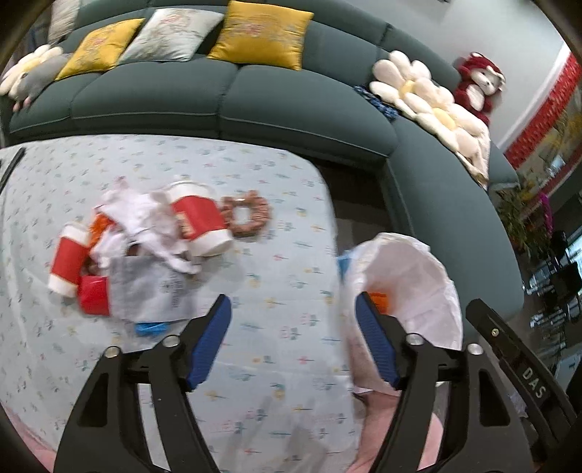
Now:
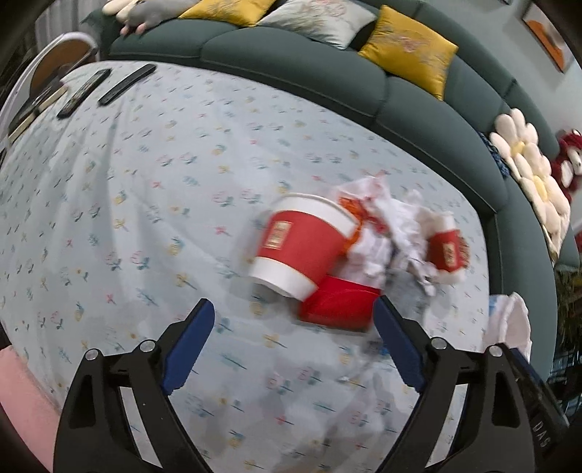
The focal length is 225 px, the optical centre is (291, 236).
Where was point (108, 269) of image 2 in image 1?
[8, 307]
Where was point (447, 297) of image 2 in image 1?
[237, 268]
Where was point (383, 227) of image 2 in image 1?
[116, 225]
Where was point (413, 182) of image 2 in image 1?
[199, 165]
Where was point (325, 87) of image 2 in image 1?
[166, 105]
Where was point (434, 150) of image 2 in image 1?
[287, 120]
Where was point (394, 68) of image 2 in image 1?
[243, 58]
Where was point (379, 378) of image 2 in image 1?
hidden
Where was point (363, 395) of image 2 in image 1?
hidden
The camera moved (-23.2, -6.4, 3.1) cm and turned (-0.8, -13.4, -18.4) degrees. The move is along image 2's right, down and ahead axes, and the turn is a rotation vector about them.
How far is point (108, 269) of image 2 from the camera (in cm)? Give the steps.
Match in image 1: (8, 307)
Lens distortion: too large to triangulate
Depth by eye ≈ 16.6 cm
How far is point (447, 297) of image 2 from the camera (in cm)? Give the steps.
Match in image 1: (237, 268)
Lens distortion: too large to triangulate
Depth by eye ≈ 25.2 cm
